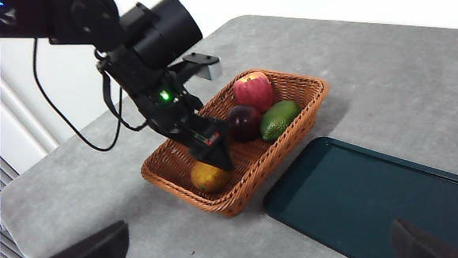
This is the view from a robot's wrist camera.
- the dark teal rectangular tray seen at (342,194) z distance from camera: 484 mm.
- the dark teal rectangular tray seen at (342,194) left-right offset: Right 112 mm.
